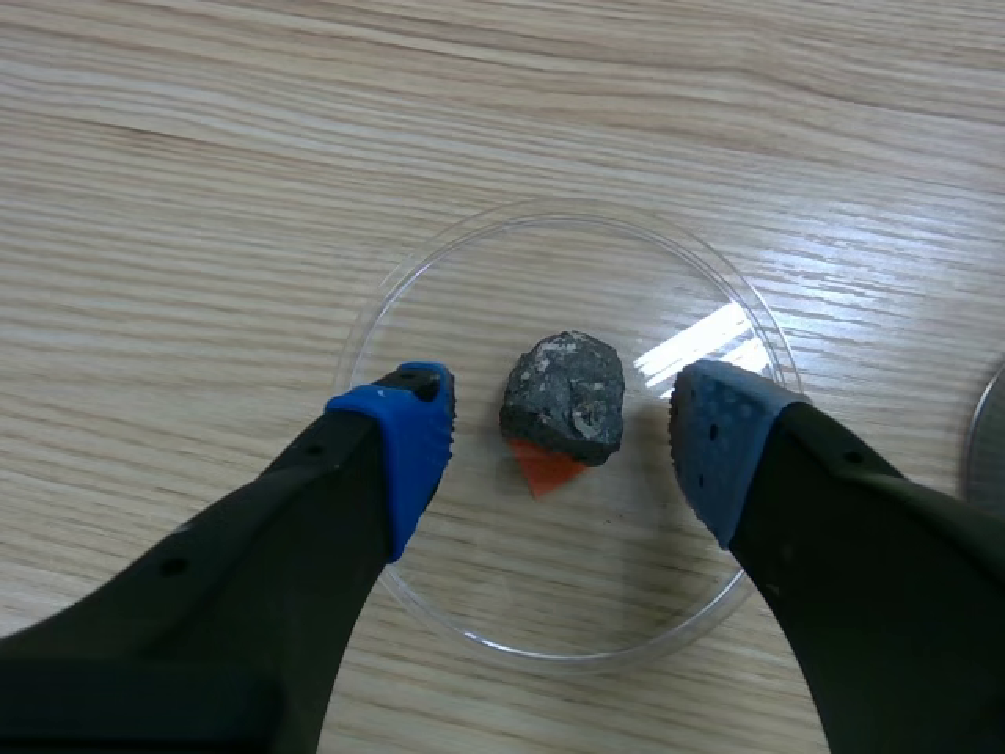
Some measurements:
the mineral seen at (x=564, y=398) width (real) - 2.2 centimeters
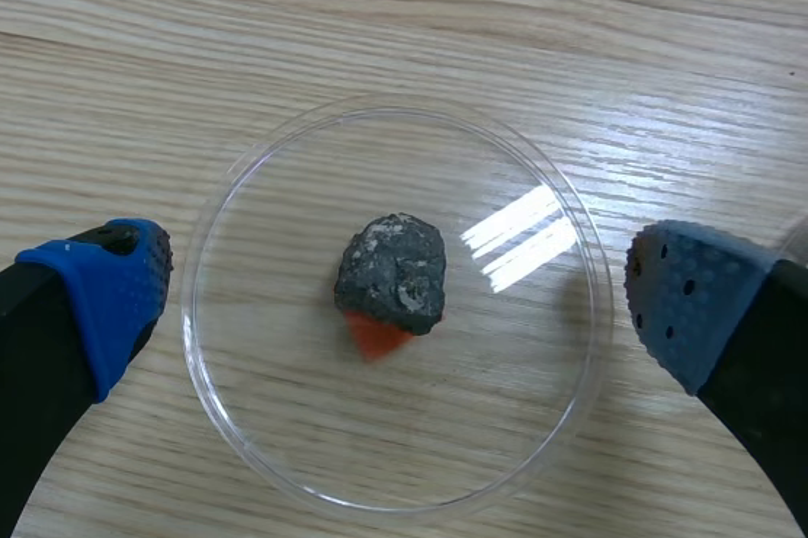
the dark grey mineral seen at (x=393, y=271) width (real) - 2.2 centimeters
